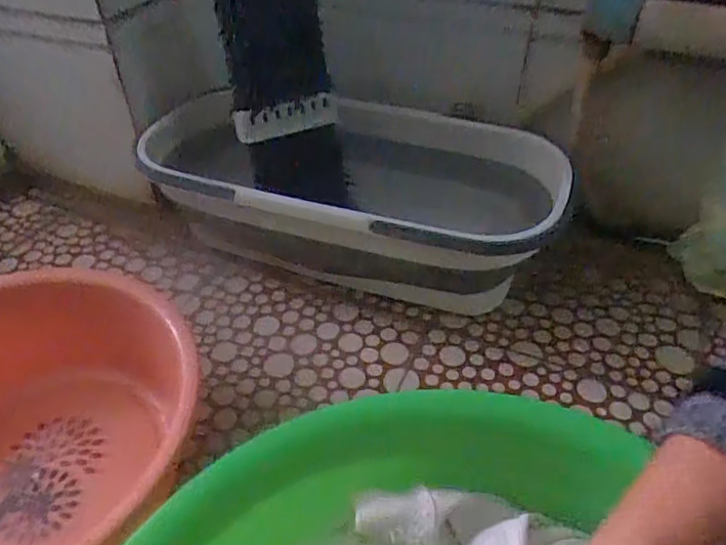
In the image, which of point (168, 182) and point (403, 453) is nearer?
point (403, 453)

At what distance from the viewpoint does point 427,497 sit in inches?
17.01

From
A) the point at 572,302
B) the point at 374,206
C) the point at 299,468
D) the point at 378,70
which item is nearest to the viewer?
the point at 299,468

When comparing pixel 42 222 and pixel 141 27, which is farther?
pixel 42 222

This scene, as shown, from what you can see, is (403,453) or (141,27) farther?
(141,27)

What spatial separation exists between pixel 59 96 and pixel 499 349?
716 mm

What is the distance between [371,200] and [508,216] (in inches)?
7.98

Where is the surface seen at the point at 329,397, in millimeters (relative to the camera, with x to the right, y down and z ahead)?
(-38, 141, 661)

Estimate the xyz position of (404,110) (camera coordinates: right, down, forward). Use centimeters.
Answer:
(5.4, -20.8, 75.5)

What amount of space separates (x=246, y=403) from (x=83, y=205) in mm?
466

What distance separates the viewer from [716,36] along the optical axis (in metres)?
0.569

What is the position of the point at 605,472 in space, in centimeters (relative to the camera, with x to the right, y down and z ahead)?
(17.5, 14.4, 42.8)

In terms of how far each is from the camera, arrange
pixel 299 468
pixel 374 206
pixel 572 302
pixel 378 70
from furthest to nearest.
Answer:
pixel 374 206 > pixel 572 302 > pixel 378 70 > pixel 299 468

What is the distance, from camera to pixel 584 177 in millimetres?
743

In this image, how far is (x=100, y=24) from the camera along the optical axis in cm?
72.1

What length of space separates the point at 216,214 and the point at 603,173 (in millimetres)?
483

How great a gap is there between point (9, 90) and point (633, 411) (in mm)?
955

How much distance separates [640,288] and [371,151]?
0.397 meters

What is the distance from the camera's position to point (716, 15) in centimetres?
55.1

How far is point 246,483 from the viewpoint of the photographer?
41.1cm

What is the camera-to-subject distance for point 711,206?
2.356ft

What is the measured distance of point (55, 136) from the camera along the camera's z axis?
91.0cm

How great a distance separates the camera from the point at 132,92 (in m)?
0.791
